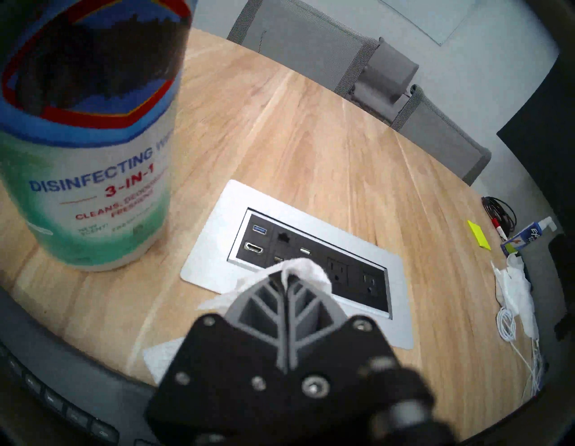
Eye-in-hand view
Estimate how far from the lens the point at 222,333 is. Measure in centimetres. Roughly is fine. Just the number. 6
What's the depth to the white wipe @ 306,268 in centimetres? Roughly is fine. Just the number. 12
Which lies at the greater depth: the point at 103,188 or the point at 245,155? point at 245,155
